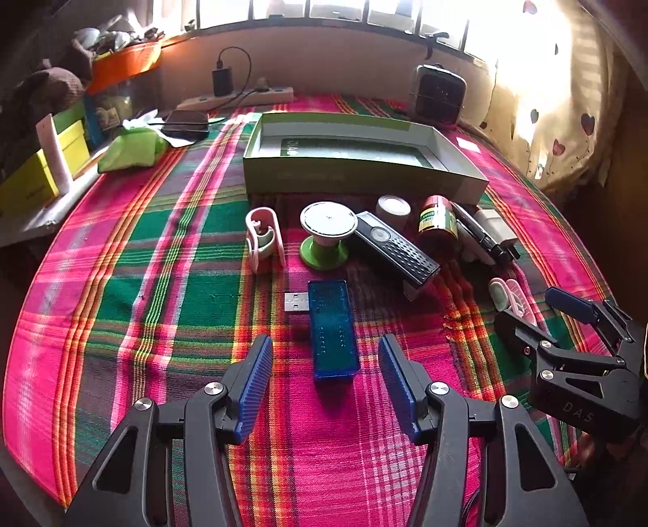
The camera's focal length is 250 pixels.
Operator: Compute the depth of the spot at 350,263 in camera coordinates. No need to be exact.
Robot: 7 inches.
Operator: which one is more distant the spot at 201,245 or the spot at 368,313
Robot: The spot at 201,245 is deeper.
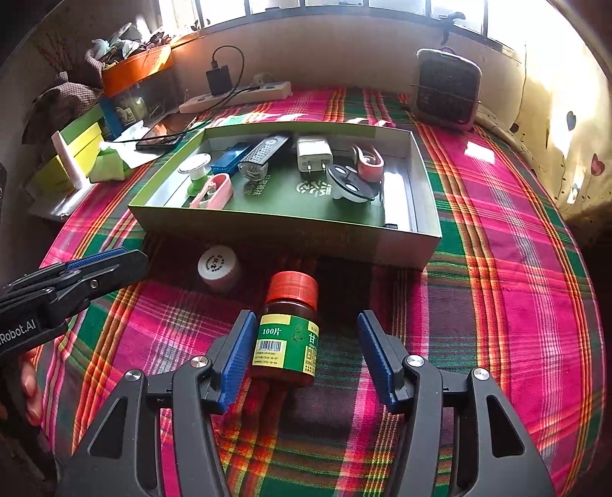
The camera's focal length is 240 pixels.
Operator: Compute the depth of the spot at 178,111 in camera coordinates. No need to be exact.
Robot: 18 inches.
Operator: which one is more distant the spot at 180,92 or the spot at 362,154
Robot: The spot at 180,92 is deeper.
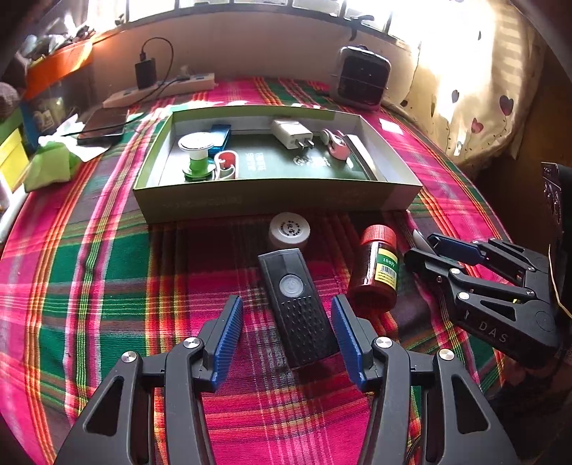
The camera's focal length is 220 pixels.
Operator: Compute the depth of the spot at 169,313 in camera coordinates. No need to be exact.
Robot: 5 inches.
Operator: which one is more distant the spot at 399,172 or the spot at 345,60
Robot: The spot at 345,60 is deeper.
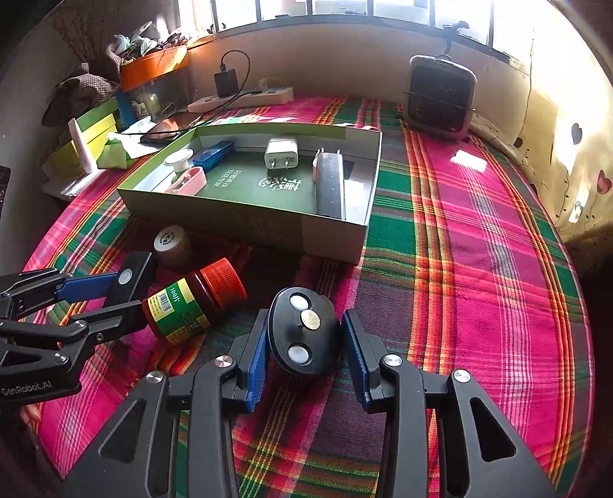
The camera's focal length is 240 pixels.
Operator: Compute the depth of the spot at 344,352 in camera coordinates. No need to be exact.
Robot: 5 inches.
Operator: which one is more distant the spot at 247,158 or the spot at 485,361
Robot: The spot at 247,158 is deeper.
